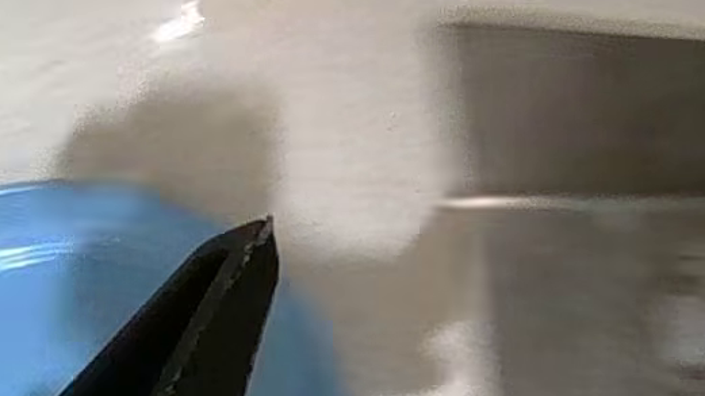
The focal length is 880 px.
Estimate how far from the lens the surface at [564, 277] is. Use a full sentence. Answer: The estimated depth of the surface at [564, 277] from the camera is 0.416m.
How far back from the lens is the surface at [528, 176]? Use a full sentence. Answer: In this image, the depth of the surface at [528, 176] is roughly 0.436m.
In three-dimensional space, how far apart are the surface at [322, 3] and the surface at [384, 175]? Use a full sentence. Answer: The surface at [322, 3] and the surface at [384, 175] sit about 0.094m from each other.
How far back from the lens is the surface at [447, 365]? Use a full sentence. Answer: Along the camera's viewing axis, the surface at [447, 365] is 0.385m out.
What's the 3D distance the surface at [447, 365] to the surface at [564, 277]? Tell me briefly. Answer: Straight-line distance, the surface at [447, 365] to the surface at [564, 277]: 0.077m.
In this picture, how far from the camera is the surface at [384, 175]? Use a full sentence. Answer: The depth at the surface at [384, 175] is 0.420m.
